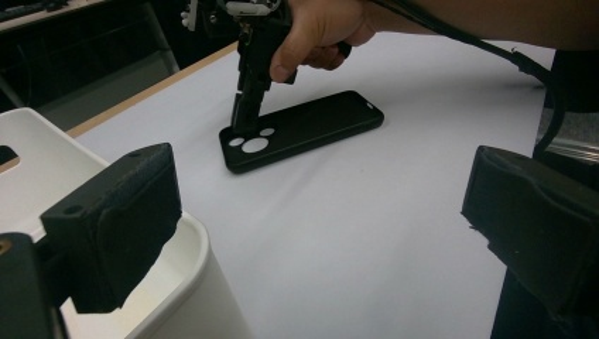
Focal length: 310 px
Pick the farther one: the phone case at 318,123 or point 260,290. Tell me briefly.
The farther one is the phone case at 318,123.
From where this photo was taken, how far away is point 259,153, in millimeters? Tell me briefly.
Point 259,153 sits about 309 mm away.
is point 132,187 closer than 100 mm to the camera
yep
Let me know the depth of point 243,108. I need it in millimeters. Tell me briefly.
317 mm.
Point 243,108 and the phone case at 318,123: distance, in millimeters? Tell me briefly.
Around 82 mm.
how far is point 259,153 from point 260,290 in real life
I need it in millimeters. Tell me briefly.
roughly 146 mm
